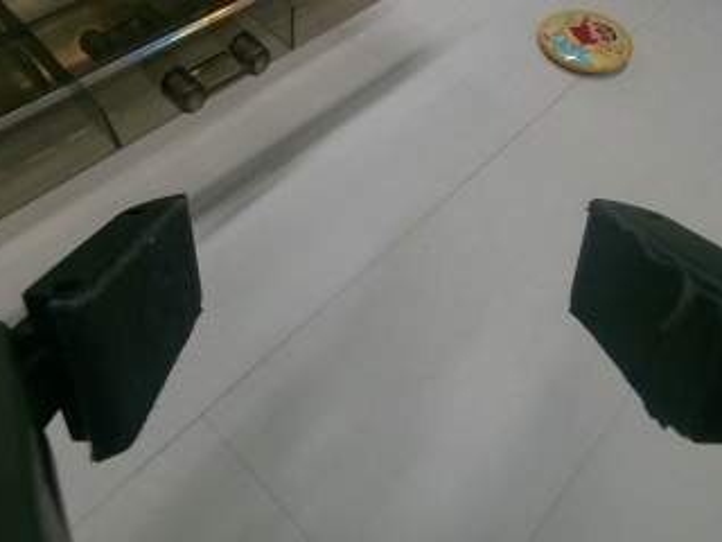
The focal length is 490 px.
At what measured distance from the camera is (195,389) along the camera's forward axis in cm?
15.3

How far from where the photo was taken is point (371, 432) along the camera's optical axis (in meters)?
0.149

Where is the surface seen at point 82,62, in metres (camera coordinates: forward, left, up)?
(0.190, 0.110, 0.082)

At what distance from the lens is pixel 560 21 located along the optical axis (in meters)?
0.239

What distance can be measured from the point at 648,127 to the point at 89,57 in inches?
9.35

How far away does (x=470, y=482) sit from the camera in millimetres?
145

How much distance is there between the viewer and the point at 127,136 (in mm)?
150

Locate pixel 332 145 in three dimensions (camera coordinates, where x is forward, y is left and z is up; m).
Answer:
(0.200, 0.012, 0.051)

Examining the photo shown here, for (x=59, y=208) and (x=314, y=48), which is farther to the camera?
(x=314, y=48)

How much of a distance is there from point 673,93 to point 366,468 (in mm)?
220

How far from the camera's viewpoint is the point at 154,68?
139mm

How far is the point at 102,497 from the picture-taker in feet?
0.450

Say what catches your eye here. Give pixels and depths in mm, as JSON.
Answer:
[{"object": "badge", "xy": [585, 41], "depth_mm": 233}]

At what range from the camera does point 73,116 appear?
5.18 inches

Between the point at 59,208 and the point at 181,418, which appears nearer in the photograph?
the point at 181,418

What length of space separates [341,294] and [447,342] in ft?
0.129

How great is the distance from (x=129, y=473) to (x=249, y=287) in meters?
0.067

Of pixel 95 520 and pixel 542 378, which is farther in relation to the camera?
pixel 542 378
